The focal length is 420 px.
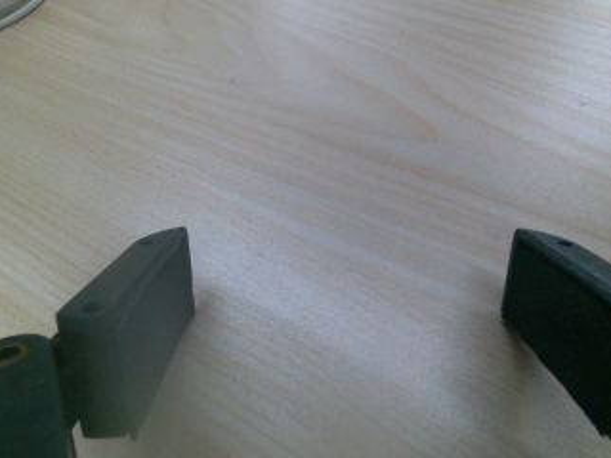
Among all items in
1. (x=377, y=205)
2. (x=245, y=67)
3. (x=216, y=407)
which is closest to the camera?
(x=216, y=407)

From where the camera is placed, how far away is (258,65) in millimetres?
147

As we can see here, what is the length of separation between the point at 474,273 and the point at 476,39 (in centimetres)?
9.6

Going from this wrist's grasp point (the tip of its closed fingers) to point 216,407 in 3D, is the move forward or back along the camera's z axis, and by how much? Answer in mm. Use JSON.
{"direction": "back", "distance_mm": 19}

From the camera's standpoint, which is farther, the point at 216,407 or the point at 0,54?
the point at 0,54

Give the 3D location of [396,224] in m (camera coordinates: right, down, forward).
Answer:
(0.025, -0.001, 0.115)

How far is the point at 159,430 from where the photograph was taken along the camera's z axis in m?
0.09

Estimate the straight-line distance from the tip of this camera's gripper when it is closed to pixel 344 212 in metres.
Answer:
0.01

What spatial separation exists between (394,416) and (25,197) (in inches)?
4.62

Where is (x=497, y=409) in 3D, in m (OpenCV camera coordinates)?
(0.043, 0.040, 0.092)

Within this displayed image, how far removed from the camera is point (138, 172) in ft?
0.41

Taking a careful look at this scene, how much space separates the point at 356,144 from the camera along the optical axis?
129mm

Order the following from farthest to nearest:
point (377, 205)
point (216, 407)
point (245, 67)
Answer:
point (245, 67)
point (377, 205)
point (216, 407)

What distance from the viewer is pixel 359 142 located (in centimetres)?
12.9

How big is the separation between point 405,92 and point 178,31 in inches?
3.49

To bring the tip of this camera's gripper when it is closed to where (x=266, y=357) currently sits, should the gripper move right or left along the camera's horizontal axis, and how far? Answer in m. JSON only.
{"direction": "left", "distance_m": 0.019}

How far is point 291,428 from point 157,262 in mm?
47

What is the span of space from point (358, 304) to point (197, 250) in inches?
1.77

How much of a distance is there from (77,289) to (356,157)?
8.5 cm

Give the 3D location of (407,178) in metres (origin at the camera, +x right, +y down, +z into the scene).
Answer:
(0.030, -0.015, 0.123)

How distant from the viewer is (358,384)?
9.5 centimetres

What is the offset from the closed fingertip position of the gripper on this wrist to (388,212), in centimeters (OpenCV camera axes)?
(1.3, -1.1, 0.5)

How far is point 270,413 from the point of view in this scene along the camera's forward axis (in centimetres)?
9.2

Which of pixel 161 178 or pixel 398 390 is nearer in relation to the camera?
pixel 398 390

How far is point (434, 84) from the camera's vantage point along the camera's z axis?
0.14m

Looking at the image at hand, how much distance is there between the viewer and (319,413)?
9.2cm
